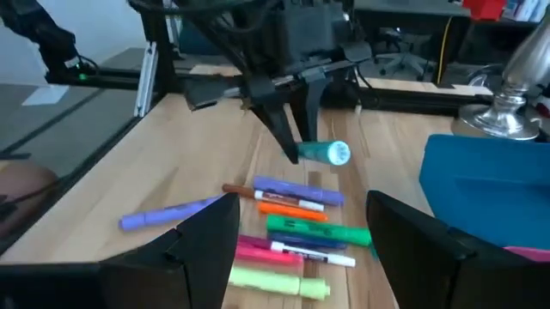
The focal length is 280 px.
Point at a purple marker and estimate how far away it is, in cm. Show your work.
Location: (312, 193)
Edges: (253, 181), (343, 200)
Size in pixels = sqrt((343 - 253)^2 + (200 - 181)^2) = 92 px
Real size: about 12.0 cm
Distance = focal length * real size / size in pixels = 280 * 12.0 / 92 = 36.5 cm
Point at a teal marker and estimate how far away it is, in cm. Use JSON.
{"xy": [331, 153], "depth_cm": 20.6}
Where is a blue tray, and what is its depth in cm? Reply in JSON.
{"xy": [484, 174], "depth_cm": 41.1}
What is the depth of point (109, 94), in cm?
62.8
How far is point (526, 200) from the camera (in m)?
0.38
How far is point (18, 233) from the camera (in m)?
0.31
